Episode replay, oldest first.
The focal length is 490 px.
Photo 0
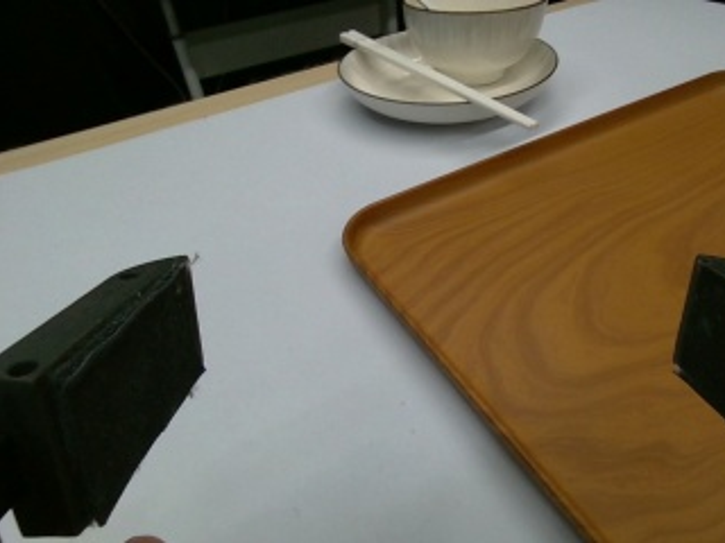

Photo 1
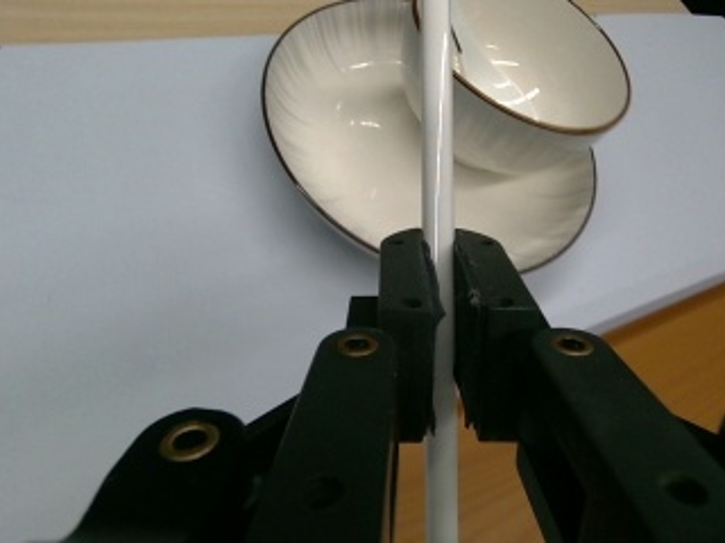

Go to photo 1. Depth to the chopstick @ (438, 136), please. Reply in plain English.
Roughly 0.103 metres.
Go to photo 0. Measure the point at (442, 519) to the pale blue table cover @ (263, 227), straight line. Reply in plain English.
approx 0.199 metres
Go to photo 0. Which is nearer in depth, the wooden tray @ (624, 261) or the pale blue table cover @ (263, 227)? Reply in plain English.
That would be the wooden tray.
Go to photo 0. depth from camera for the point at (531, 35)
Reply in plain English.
Its depth is about 0.377 metres.
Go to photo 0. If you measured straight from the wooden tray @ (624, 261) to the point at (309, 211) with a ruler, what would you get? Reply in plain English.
I get 0.186 metres.
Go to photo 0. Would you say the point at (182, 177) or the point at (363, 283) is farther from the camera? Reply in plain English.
The point at (182, 177), it's more distant.
